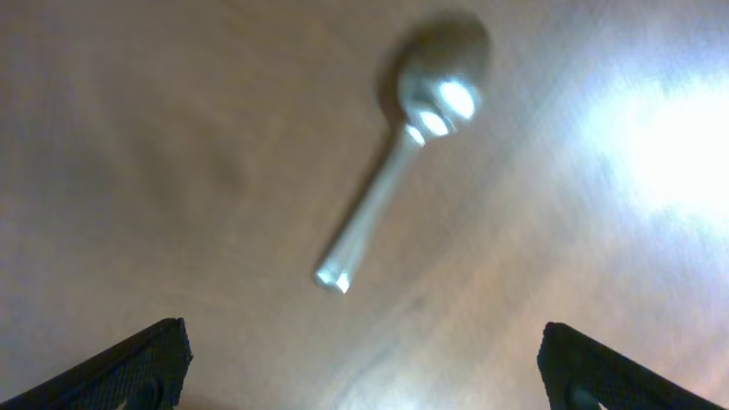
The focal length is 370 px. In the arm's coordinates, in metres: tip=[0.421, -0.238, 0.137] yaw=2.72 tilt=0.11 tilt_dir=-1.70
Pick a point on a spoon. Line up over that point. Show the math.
Spoon: at (441, 74)
Spot straight below the gripper: (369, 186)
Offset right in the picture ≈ 0.039 m
Offset up in the picture ≈ 0.066 m
Picture right, in the arm's axes = (cos(yaw), sin(yaw)) = (cos(2.72), sin(2.72)) = (-0.912, 0.409)
Picture up, in the arm's axes = (-sin(yaw), cos(yaw)) = (-0.409, -0.912)
Move = offset right * picture right + offset up * picture up = 0.039 * (-0.912, 0.409) + 0.066 * (-0.409, -0.912) = (-0.063, -0.044) m
Goal = tip + move = (0.421, -0.238) + (-0.063, -0.044) = (0.358, -0.282) m
Distance to move = sqrt((-0.063)^2 + (-0.044)^2) = 0.077 m
Lined up before moving (within 0.02 m)? 0.077 >= 0.02, so no
